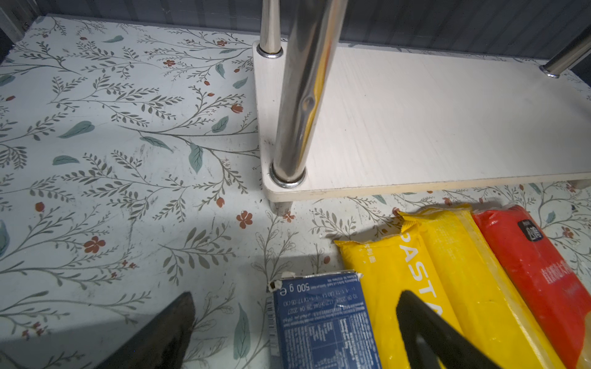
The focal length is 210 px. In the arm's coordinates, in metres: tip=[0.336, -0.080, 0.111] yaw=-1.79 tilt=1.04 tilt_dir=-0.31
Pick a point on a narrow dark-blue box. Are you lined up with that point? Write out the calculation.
Narrow dark-blue box: at (321, 333)
Going straight down, the gripper lands at: (282, 310)
Gap right in the picture ≈ 0.028 m
Gap up in the picture ≈ -0.014 m
Picture right, in the arm's axes = (cos(yaw), sin(yaw)) = (cos(-1.79), sin(-1.79)) = (-0.217, -0.976)
Picture up, in the arm's axes = (-sin(yaw), cos(yaw)) = (0.976, -0.217)
Move = gap right × picture right + gap up × picture up = 0.028 × (-0.217, -0.976) + (-0.014) × (0.976, -0.217) = (-0.020, -0.024) m
Target = tip + move = (0.336, -0.080) + (-0.020, -0.024) = (0.316, -0.104) m
Distance to move = √((-0.020)² + (-0.024)²) = 0.031 m
Lined up (within 0.02 m)? 0.031 ≥ 0.02, so no
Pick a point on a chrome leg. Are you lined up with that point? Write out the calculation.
Chrome leg: at (315, 33)
Going straight down, the gripper lands at: (282, 310)
Gap right in the picture ≈ -0.003 m
Gap up in the picture ≈ 0.077 m
Picture right, in the arm's axes = (cos(yaw), sin(yaw)) = (cos(-1.79), sin(-1.79)) = (-0.217, -0.976)
Picture up, in the arm's axes = (-sin(yaw), cos(yaw)) = (0.976, -0.217)
Move = gap right × picture right + gap up × picture up = -0.003 × (-0.217, -0.976) + 0.077 × (0.976, -0.217) = (0.076, -0.014) m
Target = tip + move = (0.336, -0.080) + (0.076, -0.014) = (0.412, -0.094) m
Distance to move = √(0.076² + (-0.014)²) = 0.077 m
Lined up (within 0.02 m)? 0.077 ≥ 0.02, so no
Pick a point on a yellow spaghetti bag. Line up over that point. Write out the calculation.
Yellow spaghetti bag: at (499, 326)
Going straight down, the gripper lands at: (282, 310)
Gap right in the picture ≈ 0.183 m
Gap up in the picture ≈ -0.011 m
Picture right, in the arm's axes = (cos(yaw), sin(yaw)) = (cos(-1.79), sin(-1.79)) = (-0.217, -0.976)
Picture up, in the arm's axes = (-sin(yaw), cos(yaw)) = (0.976, -0.217)
Move = gap right × picture right + gap up × picture up = 0.183 × (-0.217, -0.976) + (-0.011) × (0.976, -0.217) = (-0.050, -0.176) m
Target = tip + move = (0.336, -0.080) + (-0.050, -0.176) = (0.286, -0.256) m
Distance to move = √((-0.050)² + (-0.176)²) = 0.183 m
Lined up before moving (within 0.02 m)? 0.183 ≥ 0.02, so no
